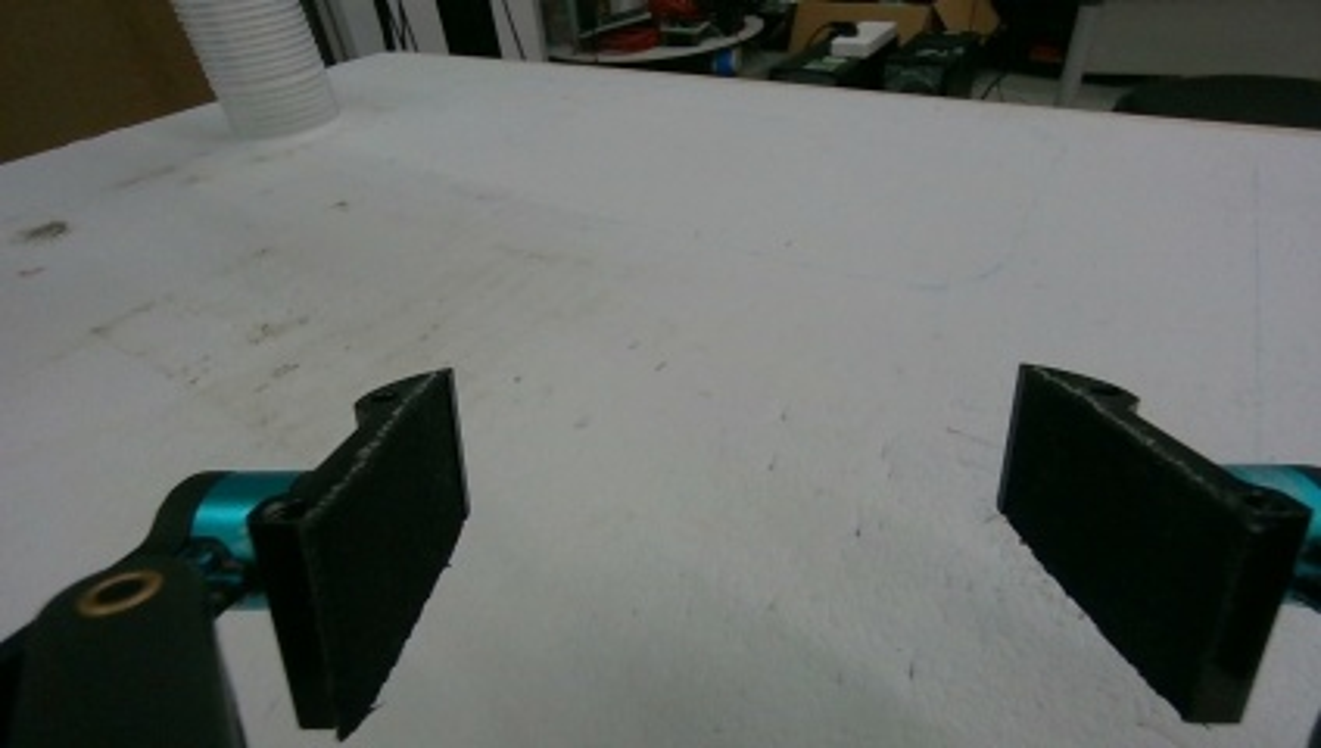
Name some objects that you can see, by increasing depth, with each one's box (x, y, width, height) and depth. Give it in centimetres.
1. white ribbed cup stack: [171, 0, 169, 137]; 41.7 cm
2. black chair: [1115, 75, 206, 56]; 89.3 cm

